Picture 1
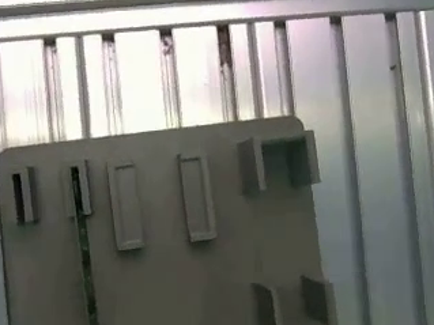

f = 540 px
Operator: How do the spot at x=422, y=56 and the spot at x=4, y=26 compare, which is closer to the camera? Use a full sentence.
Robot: Of the spot at x=422, y=56 and the spot at x=4, y=26, the lower depth value goes to the spot at x=4, y=26.
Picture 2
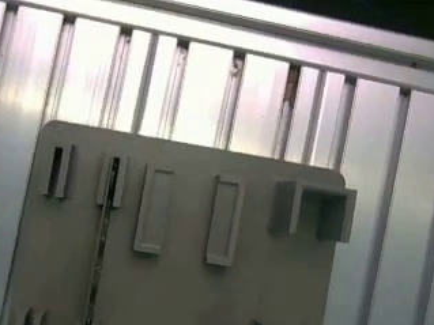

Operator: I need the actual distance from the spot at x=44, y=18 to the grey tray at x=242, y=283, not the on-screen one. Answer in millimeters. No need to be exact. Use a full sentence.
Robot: The grey tray at x=242, y=283 lies at a distance from the spot at x=44, y=18 of about 224 mm.
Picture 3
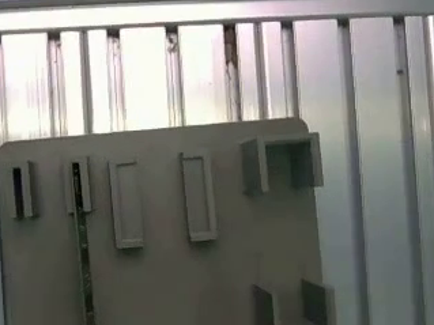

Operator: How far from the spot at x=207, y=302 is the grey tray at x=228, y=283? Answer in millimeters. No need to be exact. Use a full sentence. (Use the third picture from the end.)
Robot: From the grey tray at x=228, y=283 to the spot at x=207, y=302 it is 18 mm.
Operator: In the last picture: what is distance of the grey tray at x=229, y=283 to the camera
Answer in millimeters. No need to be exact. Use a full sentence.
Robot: The camera is separated from the grey tray at x=229, y=283 by 356 mm.
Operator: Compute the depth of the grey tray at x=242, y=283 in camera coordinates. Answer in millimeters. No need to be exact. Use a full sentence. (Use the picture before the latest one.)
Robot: The grey tray at x=242, y=283 sits 362 mm from the camera.
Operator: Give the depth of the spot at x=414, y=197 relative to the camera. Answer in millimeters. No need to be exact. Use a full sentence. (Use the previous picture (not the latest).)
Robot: The picture puts the spot at x=414, y=197 at a depth of 398 mm.
